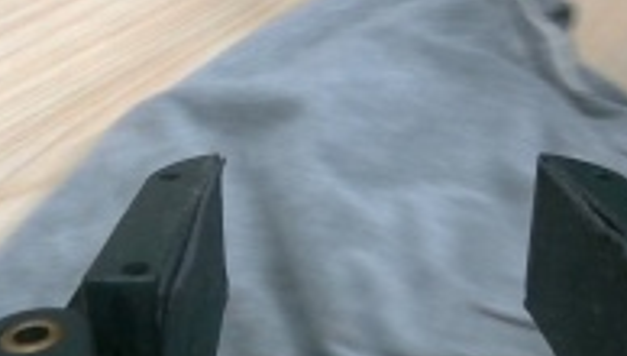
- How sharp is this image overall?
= It is quite soft and blurry, with little fine detail visible.
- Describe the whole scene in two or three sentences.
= Two dark gripper jaws reach in from the lower left and right of the view. Between and beyond them, a wrinkled grey-blue piece of fabric is spread over a pale, wood-grained surface.
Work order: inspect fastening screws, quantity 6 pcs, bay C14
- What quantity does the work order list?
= 6 pcs
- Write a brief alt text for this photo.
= Gripper jaws over grey-blue fabric
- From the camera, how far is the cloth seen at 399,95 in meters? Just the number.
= 0.277
